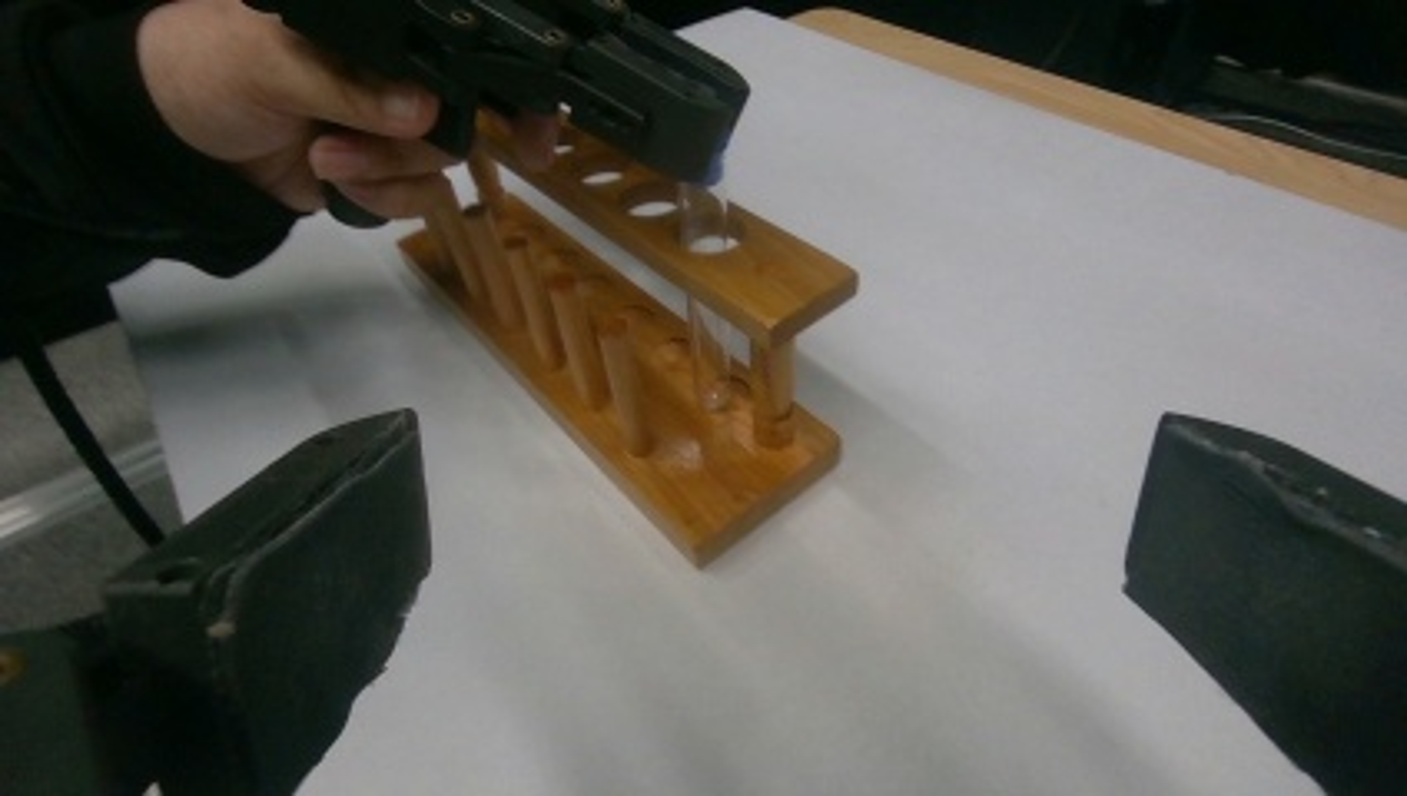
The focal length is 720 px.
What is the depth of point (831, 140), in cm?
43.8
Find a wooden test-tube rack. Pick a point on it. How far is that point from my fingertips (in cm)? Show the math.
Where the fingertips would meet: pixel (759, 439), depth ~ 11.2 cm
Wooden test-tube rack: pixel (711, 469), depth ~ 24.8 cm
Ahead = object depth - fingertip depth = 24.8 - 11.2 = 13.6 cm
Right of the fingertips ~ -0.6 cm
Down from the fingertips ~ 1.8 cm
Distance = sqrt(ahead**2 + right**2 + down**2) = sqrt(13.6**2 + (-0.6)**2 + 1.8**2) = 13.7 cm
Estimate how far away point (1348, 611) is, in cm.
6.1
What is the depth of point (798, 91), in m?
0.491
